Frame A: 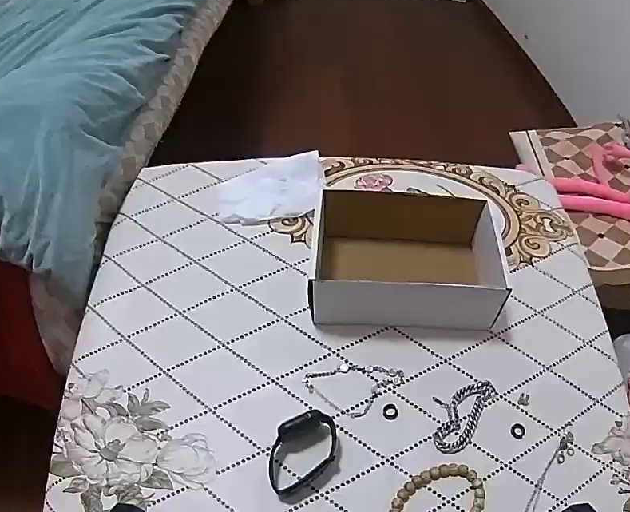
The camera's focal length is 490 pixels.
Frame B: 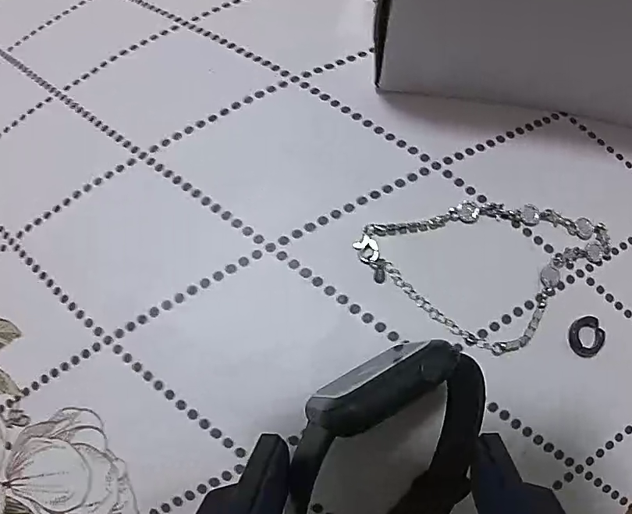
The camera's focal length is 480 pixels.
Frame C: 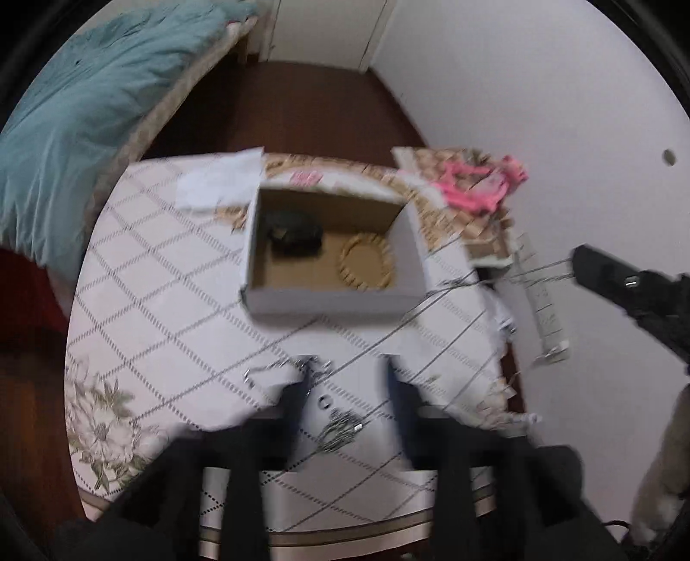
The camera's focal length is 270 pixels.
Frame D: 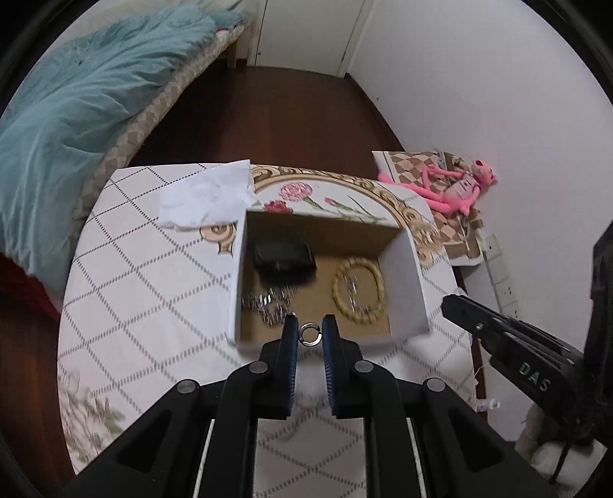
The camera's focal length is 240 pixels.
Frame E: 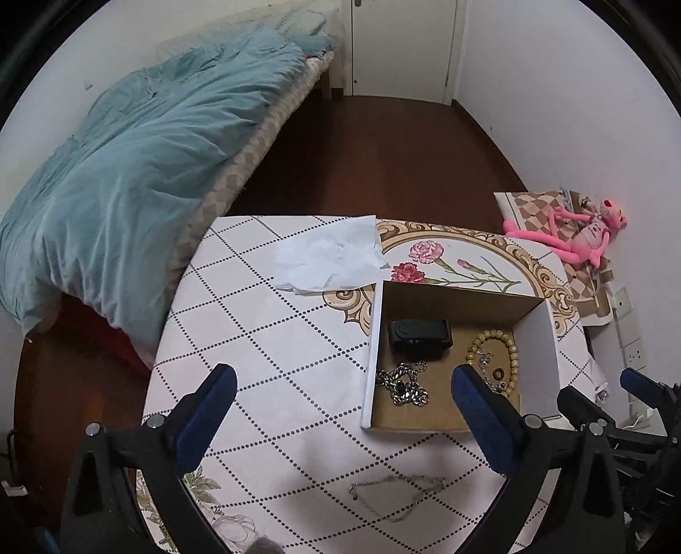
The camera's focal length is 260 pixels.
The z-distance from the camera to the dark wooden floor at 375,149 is 1.25 m.
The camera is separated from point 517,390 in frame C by 0.76 m.
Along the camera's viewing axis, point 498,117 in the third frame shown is 0.74 m out.
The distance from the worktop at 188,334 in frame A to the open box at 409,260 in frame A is 0.24 m.
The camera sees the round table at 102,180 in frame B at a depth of 0.17 m.
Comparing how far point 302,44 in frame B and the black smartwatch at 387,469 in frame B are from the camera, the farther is point 302,44 in frame B.
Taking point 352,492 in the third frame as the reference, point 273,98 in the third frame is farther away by 0.98 m.
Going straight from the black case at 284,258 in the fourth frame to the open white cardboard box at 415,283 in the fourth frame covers 0.14 m.
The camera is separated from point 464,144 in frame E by 1.34 m.
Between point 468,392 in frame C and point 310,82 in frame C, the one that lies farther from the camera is point 310,82 in frame C.
